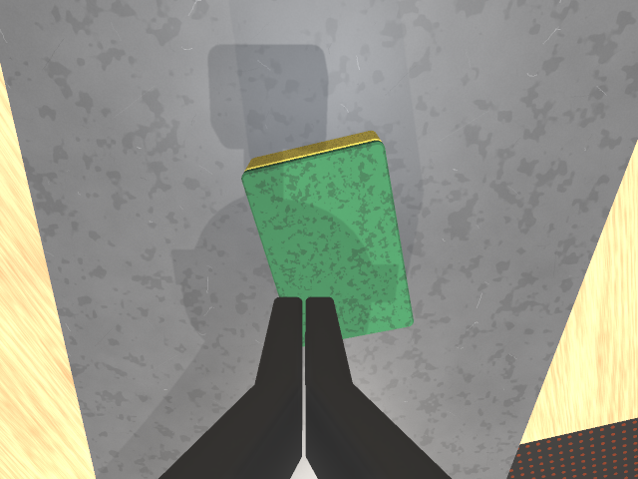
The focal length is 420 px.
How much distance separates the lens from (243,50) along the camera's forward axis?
202 millimetres

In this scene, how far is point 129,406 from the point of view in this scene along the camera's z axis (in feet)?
0.981

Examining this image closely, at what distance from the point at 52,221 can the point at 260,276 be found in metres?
0.122

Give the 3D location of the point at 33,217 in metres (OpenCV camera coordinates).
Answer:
(-0.162, -0.013, 0.239)

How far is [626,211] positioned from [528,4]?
128mm

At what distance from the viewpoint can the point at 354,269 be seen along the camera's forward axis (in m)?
0.218

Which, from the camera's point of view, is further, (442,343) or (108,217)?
(442,343)

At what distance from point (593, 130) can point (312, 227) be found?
15.5 cm

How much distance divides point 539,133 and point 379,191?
0.308 ft

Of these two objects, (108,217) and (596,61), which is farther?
(108,217)

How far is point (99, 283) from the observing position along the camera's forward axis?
25.6 cm

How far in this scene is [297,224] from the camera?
20.7 centimetres

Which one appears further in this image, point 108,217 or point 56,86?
point 108,217

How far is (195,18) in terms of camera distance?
196 millimetres

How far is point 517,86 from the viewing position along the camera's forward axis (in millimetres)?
209

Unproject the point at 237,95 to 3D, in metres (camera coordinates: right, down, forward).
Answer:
(-0.041, -0.072, 0.211)

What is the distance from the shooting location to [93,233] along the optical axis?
0.242 meters
